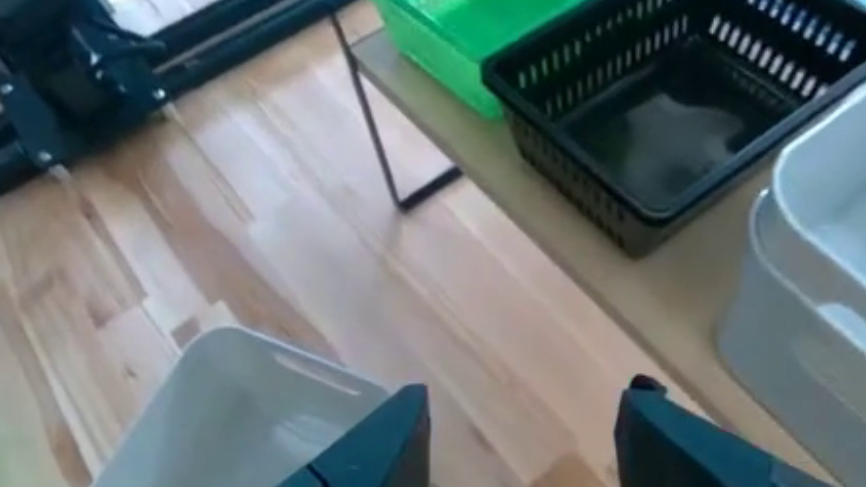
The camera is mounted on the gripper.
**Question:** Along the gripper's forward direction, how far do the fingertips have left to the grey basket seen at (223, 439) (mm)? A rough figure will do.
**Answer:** 261 mm

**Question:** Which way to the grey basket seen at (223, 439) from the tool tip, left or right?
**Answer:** Left

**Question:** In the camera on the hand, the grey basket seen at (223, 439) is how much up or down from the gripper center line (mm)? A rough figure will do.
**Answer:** 174 mm down

